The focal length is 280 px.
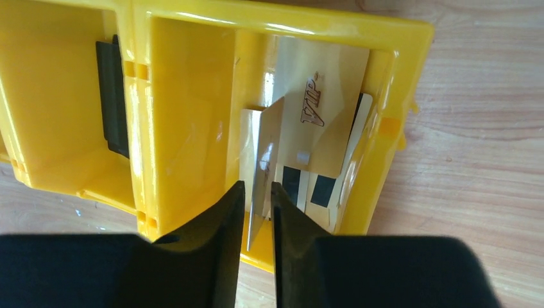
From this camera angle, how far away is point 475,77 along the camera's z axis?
0.145 metres

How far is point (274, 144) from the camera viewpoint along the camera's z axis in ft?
0.601

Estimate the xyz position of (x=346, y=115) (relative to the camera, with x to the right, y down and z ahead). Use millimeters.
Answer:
(47, -23, 171)

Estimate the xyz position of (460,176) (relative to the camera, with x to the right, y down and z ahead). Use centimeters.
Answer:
(11.5, 1.5, 16.5)

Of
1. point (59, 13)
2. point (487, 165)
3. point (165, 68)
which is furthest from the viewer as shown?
point (59, 13)

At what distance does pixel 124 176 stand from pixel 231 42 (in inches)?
6.42

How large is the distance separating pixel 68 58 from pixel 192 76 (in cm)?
12.2

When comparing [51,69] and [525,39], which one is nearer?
[525,39]

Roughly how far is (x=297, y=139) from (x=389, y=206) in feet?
0.257

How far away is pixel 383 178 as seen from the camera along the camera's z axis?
0.346ft

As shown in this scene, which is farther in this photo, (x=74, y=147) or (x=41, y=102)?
(x=74, y=147)

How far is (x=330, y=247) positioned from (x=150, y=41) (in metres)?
0.122

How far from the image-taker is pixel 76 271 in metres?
0.031

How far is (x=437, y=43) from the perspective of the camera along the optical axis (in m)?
0.146

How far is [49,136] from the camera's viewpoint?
20.6cm

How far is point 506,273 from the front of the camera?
0.175 m

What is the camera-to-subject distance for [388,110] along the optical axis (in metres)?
0.095
